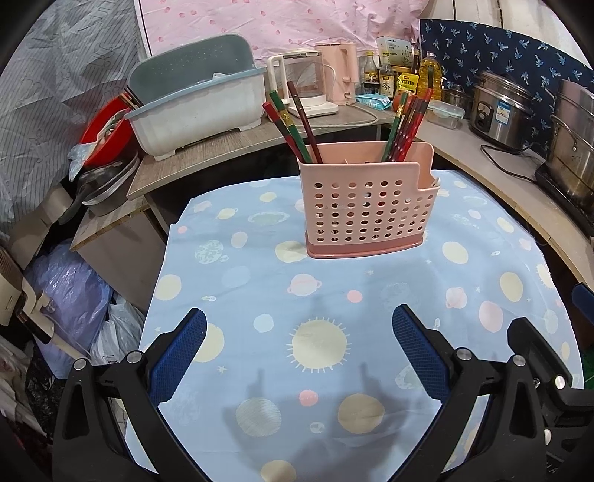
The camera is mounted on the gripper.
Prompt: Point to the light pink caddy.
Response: (366, 211)

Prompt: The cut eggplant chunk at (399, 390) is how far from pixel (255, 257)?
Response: cut eggplant chunk not found

